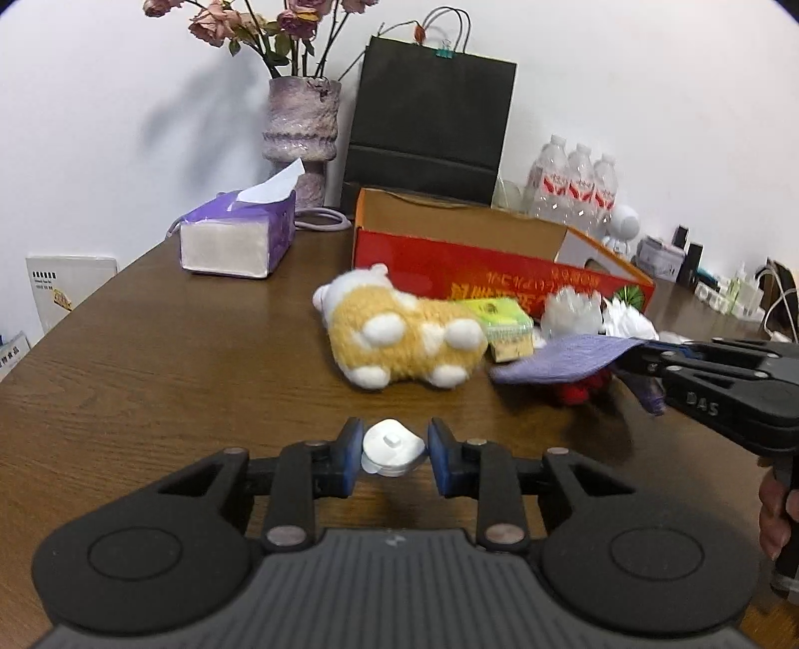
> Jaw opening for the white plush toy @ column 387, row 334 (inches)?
About 2.6 inches across.
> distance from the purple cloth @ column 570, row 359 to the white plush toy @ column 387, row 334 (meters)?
0.119 meters
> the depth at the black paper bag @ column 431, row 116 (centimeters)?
The camera is 54.3 centimeters from the black paper bag @ column 431, row 116.
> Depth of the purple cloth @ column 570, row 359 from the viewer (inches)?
It's 8.8 inches away.
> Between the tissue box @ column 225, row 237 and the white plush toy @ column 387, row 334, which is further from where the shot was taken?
The tissue box is the more distant one.
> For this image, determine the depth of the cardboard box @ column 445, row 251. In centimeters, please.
The camera is 31.4 centimeters from the cardboard box @ column 445, row 251.
